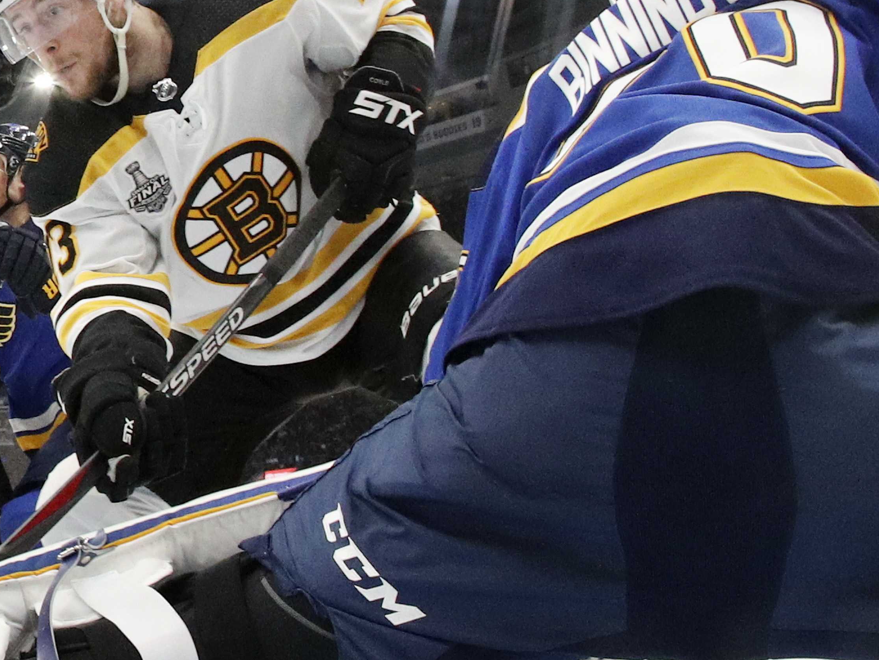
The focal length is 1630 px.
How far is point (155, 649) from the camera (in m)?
1.62
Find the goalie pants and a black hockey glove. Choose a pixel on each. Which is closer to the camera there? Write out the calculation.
Goalie pants: at (698, 503), depth ≈ 124.0 cm
Black hockey glove: at (122, 405), depth ≈ 213.1 cm
Compare the depths: 124.0 < 213.1
Closer to the camera: goalie pants
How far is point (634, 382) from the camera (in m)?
1.22
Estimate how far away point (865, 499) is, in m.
1.22
